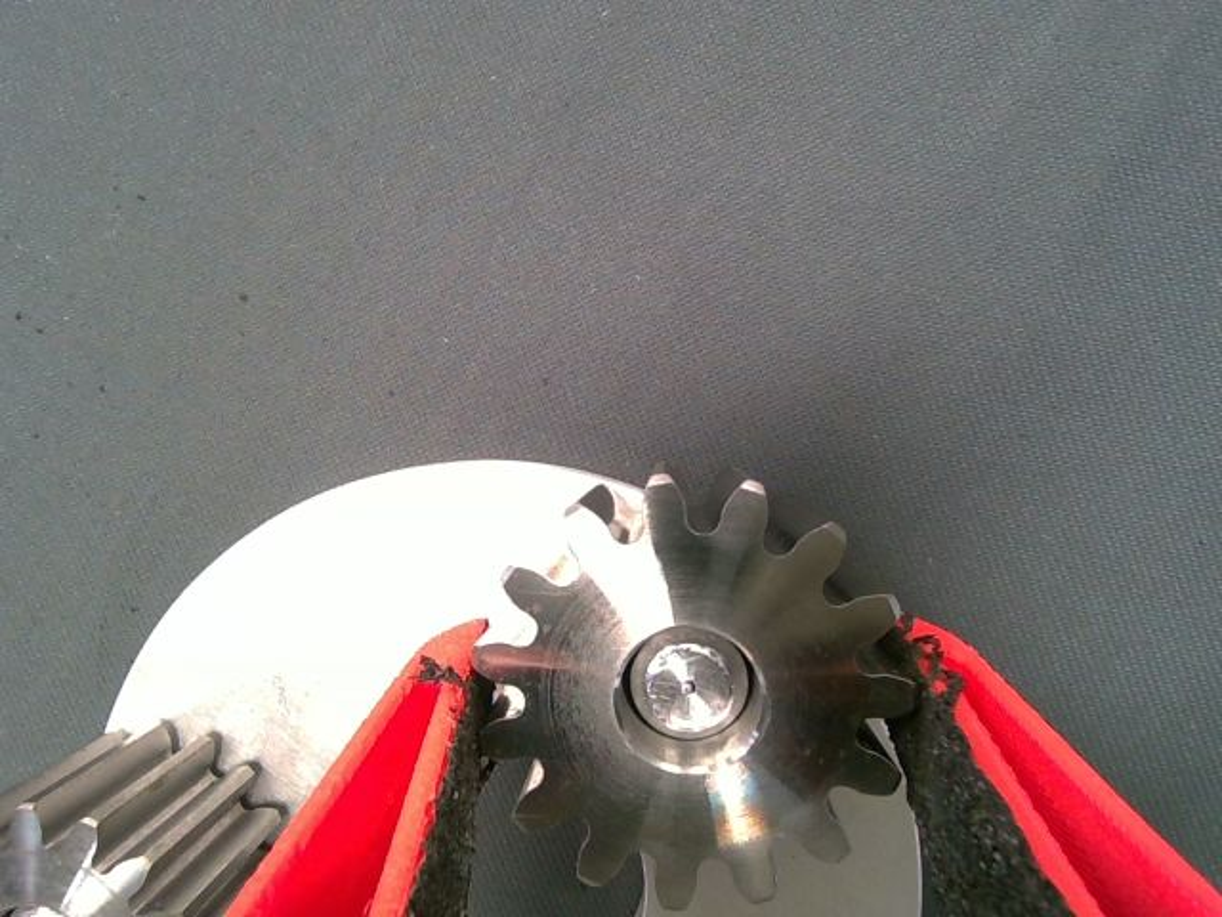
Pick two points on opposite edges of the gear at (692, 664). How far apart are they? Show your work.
True span ~ 4.0 cm
Edge pixels: (676, 486), (711, 857)
Apparent span = sqrt((711 - 676)**2 + (857 - 486)**2) = 373 px
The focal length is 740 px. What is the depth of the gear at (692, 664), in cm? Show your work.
Distance from the camera = focal length * true span / apparent span = 740 * 4.0 / 373 = 7.9 cm
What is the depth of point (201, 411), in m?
0.125
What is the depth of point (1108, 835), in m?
0.061
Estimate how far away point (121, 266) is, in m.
0.124
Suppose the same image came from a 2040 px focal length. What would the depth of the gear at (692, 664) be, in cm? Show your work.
Distance from the camera = focal length * true span / apparent span = 2040 * 4.0 / 373 = 21.9 cm
